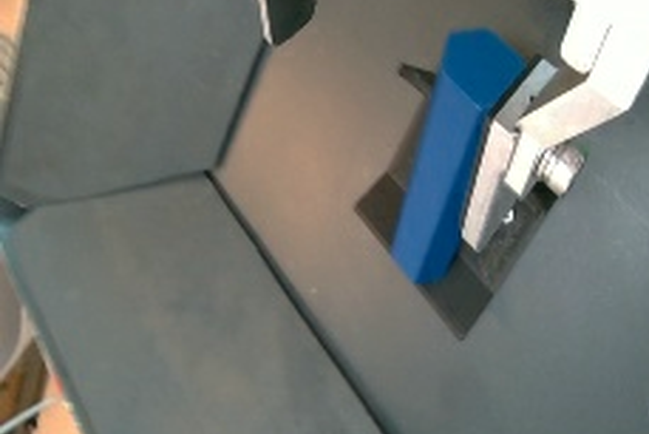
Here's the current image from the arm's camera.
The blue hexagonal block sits 23.8 cm from the camera.
